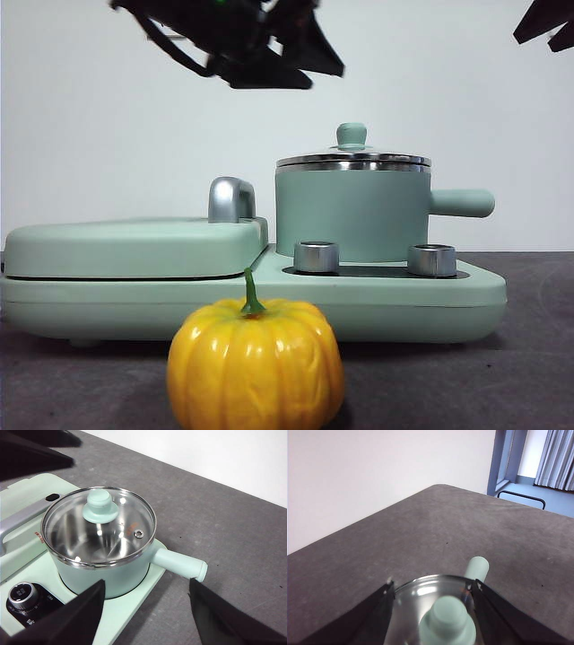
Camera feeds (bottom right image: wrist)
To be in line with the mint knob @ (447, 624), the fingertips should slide 1.1 centimetres right.
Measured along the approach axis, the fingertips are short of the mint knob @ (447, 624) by 1.1 centimetres.
